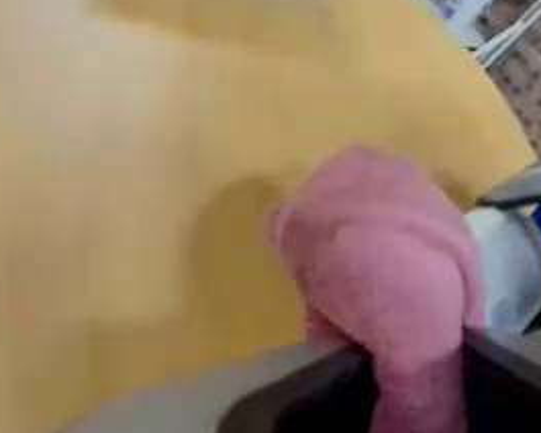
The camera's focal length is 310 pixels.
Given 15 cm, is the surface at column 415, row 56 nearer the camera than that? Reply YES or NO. NO
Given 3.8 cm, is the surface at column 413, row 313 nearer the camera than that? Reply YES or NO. NO
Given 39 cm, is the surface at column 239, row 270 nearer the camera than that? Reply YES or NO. YES
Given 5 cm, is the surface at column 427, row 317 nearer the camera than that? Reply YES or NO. NO
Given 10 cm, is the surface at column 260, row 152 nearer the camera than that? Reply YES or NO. NO
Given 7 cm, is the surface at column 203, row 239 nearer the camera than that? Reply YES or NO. NO
